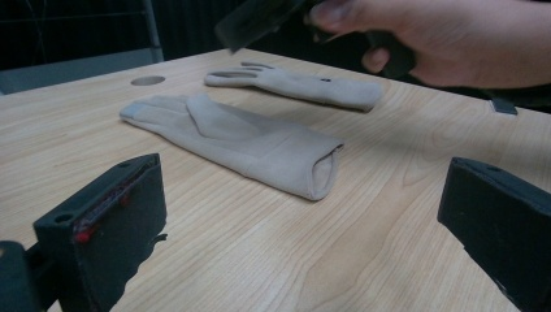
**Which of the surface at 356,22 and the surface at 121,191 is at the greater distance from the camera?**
surface at 356,22

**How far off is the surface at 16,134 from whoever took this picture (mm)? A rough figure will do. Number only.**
283

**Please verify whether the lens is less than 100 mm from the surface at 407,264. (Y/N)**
N

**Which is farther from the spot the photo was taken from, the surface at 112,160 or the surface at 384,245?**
surface at 112,160

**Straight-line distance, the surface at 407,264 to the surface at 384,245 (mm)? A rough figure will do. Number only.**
16

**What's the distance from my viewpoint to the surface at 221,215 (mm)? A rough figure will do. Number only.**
187

